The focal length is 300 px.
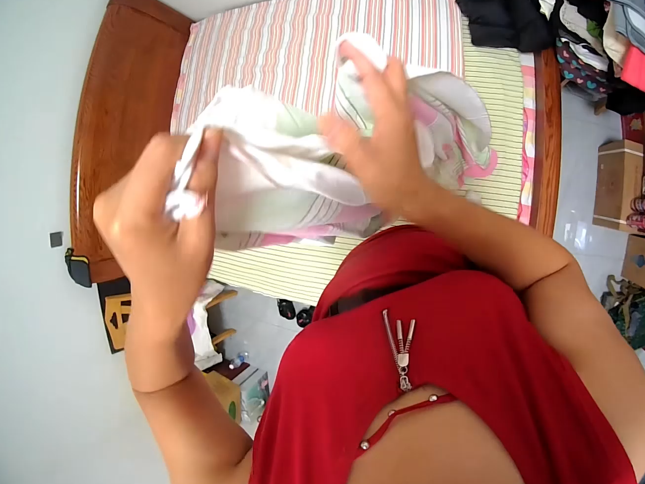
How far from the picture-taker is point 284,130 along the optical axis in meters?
0.266

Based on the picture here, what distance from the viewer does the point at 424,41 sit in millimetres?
1126

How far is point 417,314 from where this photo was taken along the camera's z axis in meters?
0.263

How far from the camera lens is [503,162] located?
1123 mm

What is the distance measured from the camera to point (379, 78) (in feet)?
0.697

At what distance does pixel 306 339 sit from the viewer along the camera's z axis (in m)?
0.323

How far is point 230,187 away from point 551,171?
1.259 m

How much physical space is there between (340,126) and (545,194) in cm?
117.7

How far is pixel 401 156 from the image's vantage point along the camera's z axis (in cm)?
22.1

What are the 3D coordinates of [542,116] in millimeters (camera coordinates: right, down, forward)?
(912, -518, 940)

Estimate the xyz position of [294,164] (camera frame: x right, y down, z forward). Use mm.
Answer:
(-20, -54, 208)

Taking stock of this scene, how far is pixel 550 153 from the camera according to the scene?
0.933m

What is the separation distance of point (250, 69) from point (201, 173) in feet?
5.463

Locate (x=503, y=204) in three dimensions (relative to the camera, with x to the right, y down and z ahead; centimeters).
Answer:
(79.3, -15.6, 115.6)

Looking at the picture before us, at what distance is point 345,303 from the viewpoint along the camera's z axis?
37.5 centimetres

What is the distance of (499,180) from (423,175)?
45.42 inches

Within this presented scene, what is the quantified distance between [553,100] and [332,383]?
133.0 centimetres

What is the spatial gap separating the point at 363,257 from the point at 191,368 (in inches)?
11.25
